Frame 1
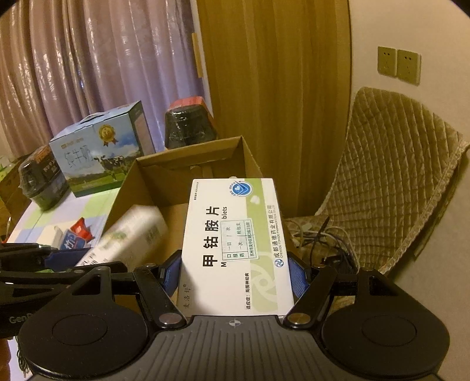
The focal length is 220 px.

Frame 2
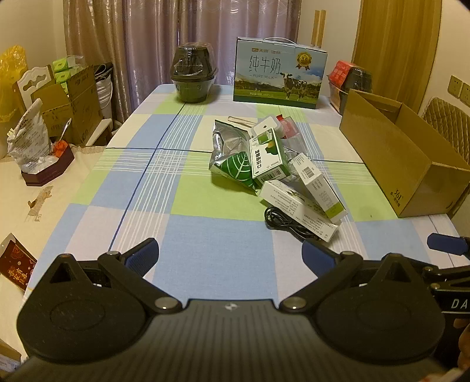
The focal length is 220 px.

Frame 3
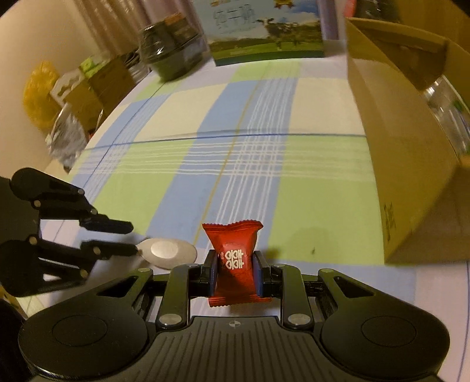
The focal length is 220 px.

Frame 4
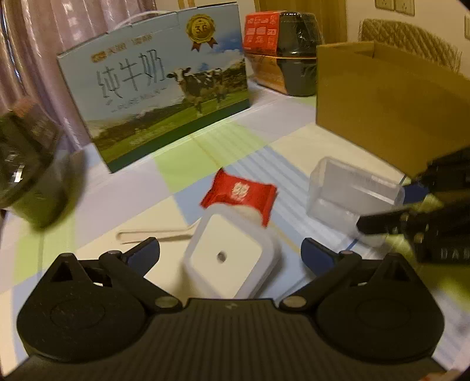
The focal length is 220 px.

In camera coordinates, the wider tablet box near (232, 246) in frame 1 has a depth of 13.3 cm.
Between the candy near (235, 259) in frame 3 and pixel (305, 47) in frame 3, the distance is 48.9 cm.
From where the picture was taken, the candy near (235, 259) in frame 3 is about 13.4 cm away.
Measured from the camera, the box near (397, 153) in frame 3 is 13.3 cm away.
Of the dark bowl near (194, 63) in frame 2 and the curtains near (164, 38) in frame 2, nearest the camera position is the dark bowl.
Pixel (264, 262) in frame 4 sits 13.2 cm from the camera.
